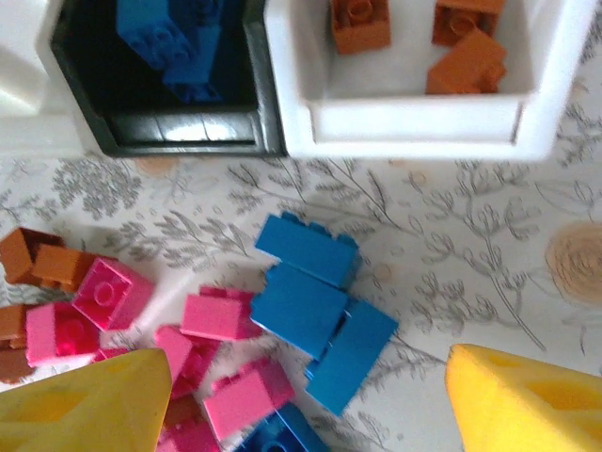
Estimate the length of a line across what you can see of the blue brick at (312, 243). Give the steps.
True span ≈ 2.4 cm
Endpoints: (300, 269), (321, 225)
Span in pixels = √((321 − 300)² + (269 − 225)²) = 49 px
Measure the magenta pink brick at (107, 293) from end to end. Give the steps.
True span ≈ 3.8 cm
Endpoints: (83, 279), (139, 313)
Span in pixels = √((139 − 83)² + (313 − 279)²) = 66 px
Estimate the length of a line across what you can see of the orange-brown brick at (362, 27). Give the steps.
True span ≈ 3.2 cm
Endpoints: (331, 27), (389, 27)
Span in pixels = 389 − 331 = 58 px
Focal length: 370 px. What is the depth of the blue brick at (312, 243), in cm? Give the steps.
Distance = focal length × true span ÷ span in pixels = 370 × 2.4 ÷ 49 = 18.1 cm
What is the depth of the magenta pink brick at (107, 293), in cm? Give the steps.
Distance = focal length × true span ÷ span in pixels = 370 × 3.8 ÷ 66 = 21.3 cm
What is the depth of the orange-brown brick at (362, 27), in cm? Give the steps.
Distance = focal length × true span ÷ span in pixels = 370 × 3.2 ÷ 58 = 20.4 cm
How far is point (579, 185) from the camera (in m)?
0.178
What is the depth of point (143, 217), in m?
0.244
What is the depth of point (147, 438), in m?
0.082
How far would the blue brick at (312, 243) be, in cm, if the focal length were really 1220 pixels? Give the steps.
Distance = focal length × true span ÷ span in pixels = 1220 × 2.4 ÷ 49 = 59.8 cm
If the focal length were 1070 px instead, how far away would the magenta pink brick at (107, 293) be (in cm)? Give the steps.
Distance = focal length × true span ÷ span in pixels = 1070 × 3.8 ÷ 66 = 61.6 cm
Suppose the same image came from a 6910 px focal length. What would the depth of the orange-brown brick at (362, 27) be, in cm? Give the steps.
Distance = focal length × true span ÷ span in pixels = 6910 × 3.2 ÷ 58 = 381.2 cm
